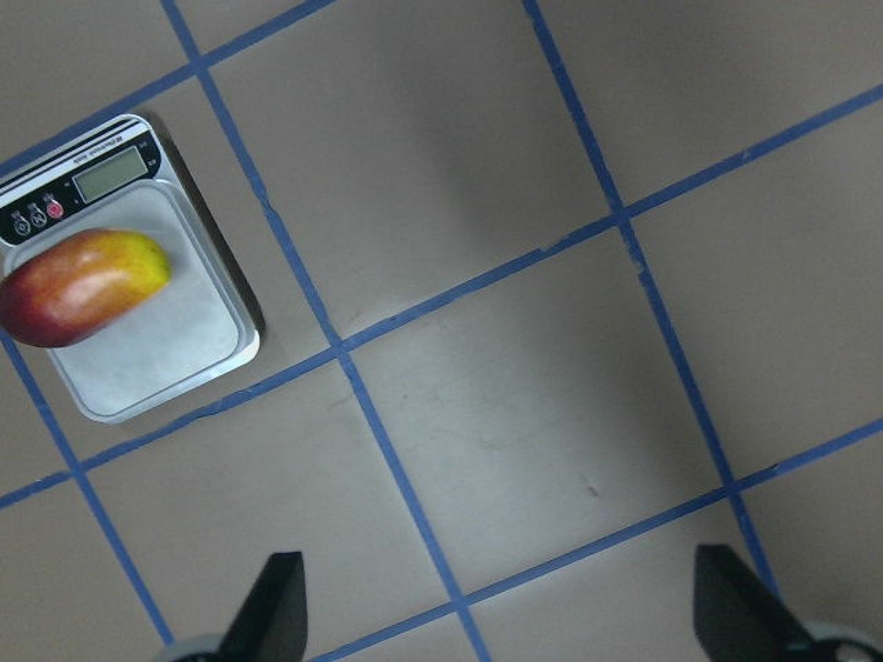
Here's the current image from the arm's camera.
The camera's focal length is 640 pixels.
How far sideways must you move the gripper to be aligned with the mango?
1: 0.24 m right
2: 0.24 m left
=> 2
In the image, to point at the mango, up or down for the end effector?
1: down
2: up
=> 2
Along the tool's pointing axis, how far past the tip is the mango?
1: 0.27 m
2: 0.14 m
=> 1
